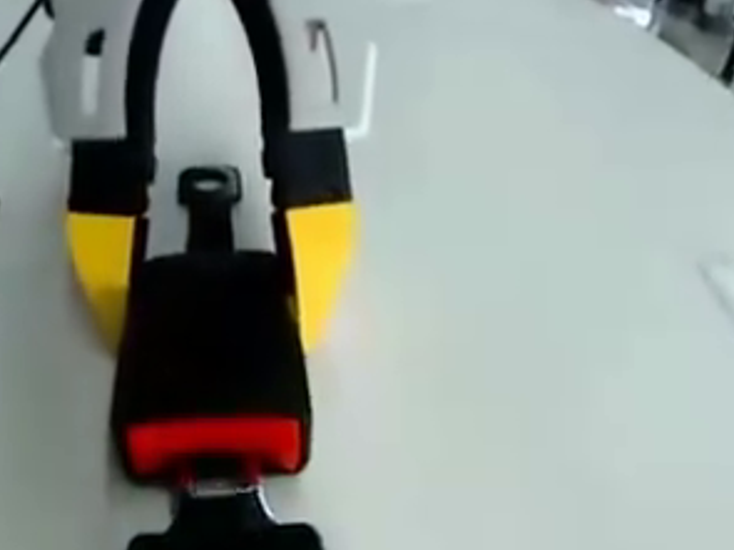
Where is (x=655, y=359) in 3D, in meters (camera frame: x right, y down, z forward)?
(0.133, 0.030, 0.211)

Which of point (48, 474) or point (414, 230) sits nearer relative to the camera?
point (48, 474)

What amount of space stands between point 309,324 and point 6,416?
0.10 metres

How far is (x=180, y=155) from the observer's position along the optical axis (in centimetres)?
25.2

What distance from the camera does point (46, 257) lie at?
18.8 cm

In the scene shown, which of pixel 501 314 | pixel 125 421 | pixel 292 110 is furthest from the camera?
pixel 501 314

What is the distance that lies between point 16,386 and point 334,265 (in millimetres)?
113

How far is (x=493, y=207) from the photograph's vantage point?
26.3 cm

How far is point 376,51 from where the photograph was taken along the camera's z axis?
404 mm

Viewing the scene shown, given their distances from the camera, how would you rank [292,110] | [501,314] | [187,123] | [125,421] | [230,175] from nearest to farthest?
[125,421] < [292,110] < [501,314] < [230,175] < [187,123]

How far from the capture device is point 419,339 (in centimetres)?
19.0

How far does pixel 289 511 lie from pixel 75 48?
0.15 meters

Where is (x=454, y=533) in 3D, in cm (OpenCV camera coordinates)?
(2.9, 7.3, 14.0)

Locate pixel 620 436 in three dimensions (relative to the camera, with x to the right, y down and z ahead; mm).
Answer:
(100, 54, 177)

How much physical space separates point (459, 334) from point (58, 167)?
0.690 feet

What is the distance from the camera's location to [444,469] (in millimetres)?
154

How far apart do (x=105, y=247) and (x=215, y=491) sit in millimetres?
78

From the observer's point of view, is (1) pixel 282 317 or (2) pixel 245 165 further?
(2) pixel 245 165

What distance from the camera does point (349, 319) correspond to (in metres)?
0.19

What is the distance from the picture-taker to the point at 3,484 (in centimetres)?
11.9

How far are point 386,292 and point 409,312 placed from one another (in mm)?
12

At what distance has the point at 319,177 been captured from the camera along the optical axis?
15.2 centimetres

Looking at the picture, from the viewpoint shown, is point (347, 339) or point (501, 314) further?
point (501, 314)
